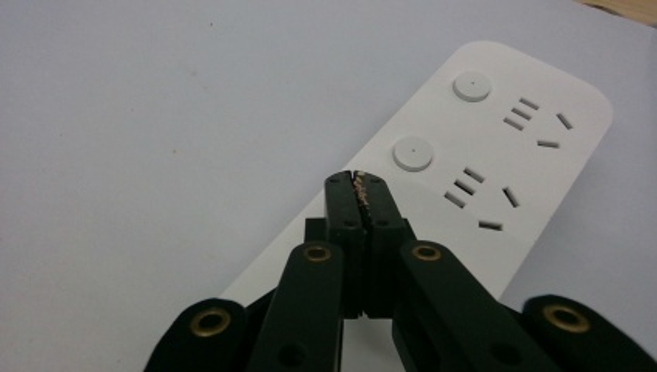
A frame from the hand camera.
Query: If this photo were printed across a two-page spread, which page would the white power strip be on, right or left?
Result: right
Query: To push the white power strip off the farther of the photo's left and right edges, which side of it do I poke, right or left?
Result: right
